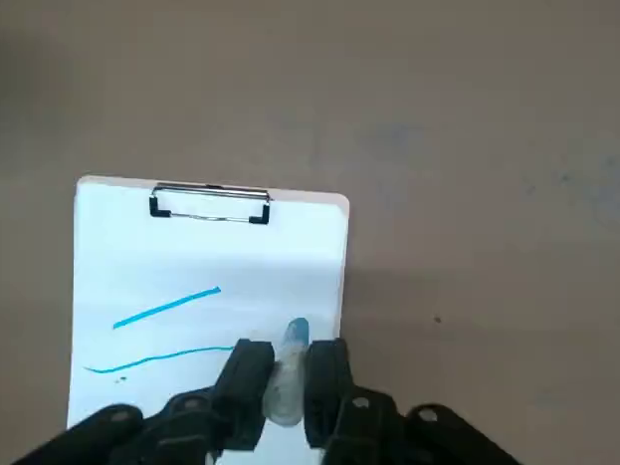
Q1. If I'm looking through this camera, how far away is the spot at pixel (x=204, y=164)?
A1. 31.5 cm

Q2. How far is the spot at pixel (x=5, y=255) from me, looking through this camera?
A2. 31.5 cm

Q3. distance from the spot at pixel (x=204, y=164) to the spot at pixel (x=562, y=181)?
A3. 30.0 cm

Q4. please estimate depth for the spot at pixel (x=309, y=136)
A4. 31.6 cm

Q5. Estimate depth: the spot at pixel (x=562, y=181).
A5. 32.1 cm

